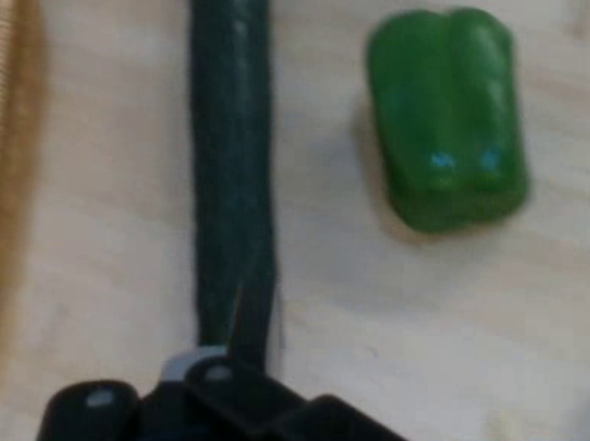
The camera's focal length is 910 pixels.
Q: In image coordinates, is the pepper located right or left of the cucumber?
Options: left | right
A: right
Q: Is the pepper wider than a width of 30mm?
Options: Yes | No
A: Yes
